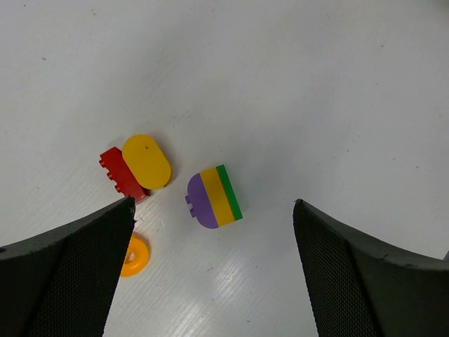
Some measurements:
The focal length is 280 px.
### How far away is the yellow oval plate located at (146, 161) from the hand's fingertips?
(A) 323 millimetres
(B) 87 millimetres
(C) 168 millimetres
(C) 168 millimetres

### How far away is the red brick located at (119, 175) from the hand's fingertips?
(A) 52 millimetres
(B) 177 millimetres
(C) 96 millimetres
(B) 177 millimetres

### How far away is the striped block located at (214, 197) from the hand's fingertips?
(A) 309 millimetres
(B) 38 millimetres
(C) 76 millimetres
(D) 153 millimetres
(D) 153 millimetres

